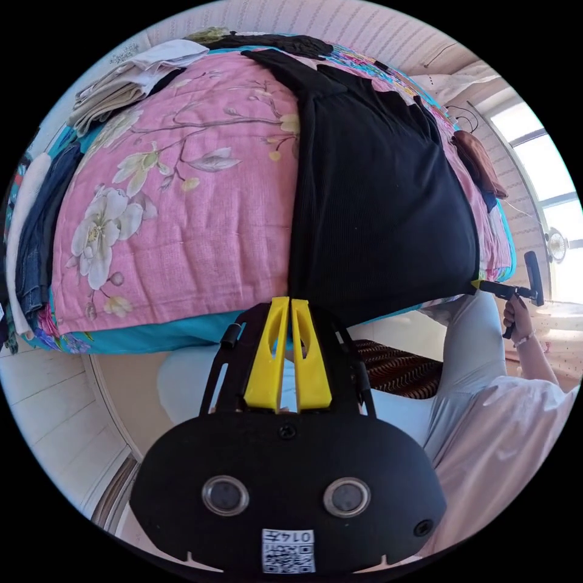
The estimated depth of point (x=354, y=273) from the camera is 196 mm.
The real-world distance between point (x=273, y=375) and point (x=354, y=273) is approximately 164 mm.
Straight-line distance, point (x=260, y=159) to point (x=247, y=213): 76 mm.
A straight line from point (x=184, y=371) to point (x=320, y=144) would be 331 mm long.
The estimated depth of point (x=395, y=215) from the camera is 196 mm.
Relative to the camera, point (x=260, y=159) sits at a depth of 156 mm.
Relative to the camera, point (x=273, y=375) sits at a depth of 70 mm.
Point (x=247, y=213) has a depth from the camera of 153 mm.
